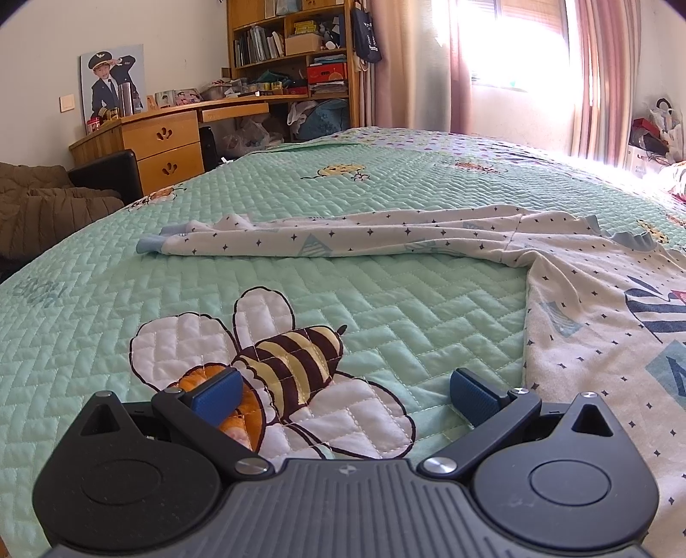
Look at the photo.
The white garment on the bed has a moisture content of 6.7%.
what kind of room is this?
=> a bedroom
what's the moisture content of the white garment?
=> The white garment's moisture content is 6.7%.
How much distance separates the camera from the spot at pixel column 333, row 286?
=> Around 220 mm.
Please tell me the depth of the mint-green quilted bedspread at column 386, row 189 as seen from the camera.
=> I'd estimate 431 mm.
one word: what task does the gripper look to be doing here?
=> Folding
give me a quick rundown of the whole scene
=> A black two-fingered gripper with blue pads is over a bed with a mint-green quilted cover that has a bee and flower design. A white long-sleeved garment with small dark marks is spread out on it. Behind the bed are a wooden desk with shelves, a photo of a child in a pilot-style outfit on the wall, and a bright window with curtains.
